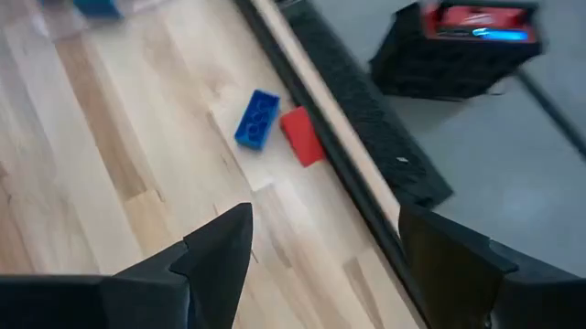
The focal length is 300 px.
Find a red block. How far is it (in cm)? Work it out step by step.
Pixel: (296, 126)
Edges: (290, 112), (314, 161)
Size in pixels = √((314 - 290)² + (161 - 112)²) = 55 px
Real size ≈ 6.3 cm
Depth = focal length × real size / size in pixels = 300 × 6.3 / 55 = 34.4 cm
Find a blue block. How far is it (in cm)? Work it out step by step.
Pixel: (261, 111)
Edges: (244, 114), (270, 125)
Size in pixels = √((270 - 244)² + (125 - 114)²) = 28 px
Real size ≈ 3.2 cm
Depth = focal length × real size / size in pixels = 300 × 3.2 / 28 = 34.3 cm
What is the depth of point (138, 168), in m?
0.33
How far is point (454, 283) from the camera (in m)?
0.07
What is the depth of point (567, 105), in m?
1.43
